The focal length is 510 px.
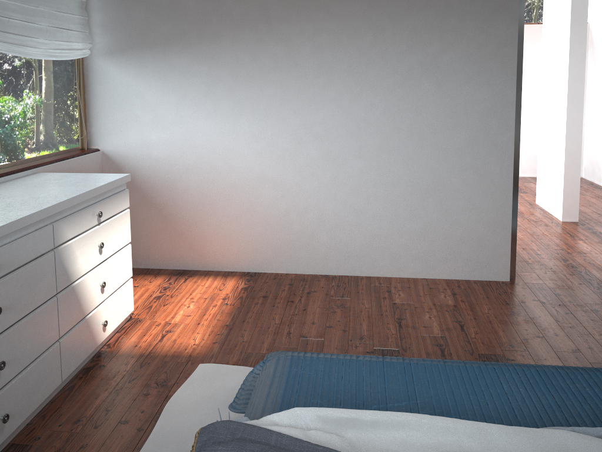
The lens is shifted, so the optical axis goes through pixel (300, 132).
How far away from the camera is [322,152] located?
12.1 feet

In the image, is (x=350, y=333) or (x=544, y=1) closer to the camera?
(x=350, y=333)

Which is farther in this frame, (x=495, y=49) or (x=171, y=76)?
(x=171, y=76)

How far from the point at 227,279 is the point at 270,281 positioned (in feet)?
1.03

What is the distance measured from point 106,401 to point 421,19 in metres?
2.87

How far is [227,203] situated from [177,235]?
1.53 ft

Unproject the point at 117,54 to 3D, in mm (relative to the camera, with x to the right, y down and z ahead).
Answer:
(-1351, -578, 3784)

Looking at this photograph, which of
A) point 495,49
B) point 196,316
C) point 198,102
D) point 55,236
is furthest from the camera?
point 198,102

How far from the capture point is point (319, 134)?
3.67 meters

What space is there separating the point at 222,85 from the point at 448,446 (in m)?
2.74

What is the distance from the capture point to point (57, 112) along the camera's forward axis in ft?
11.5

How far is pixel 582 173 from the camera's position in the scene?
24.2 feet

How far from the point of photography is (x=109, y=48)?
3788 millimetres

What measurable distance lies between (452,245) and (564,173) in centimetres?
213

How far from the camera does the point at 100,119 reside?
385 centimetres

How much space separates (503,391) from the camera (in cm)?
184

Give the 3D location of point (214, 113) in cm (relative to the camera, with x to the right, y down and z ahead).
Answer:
(-63, -14, 375)

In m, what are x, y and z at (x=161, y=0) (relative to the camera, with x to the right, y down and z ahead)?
(-1.00, -0.95, 3.71)

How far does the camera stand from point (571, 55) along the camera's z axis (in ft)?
16.3

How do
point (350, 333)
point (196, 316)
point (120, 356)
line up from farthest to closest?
point (196, 316), point (350, 333), point (120, 356)

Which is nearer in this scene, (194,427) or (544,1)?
(194,427)

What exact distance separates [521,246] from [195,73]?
10.0ft

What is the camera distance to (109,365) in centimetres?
259
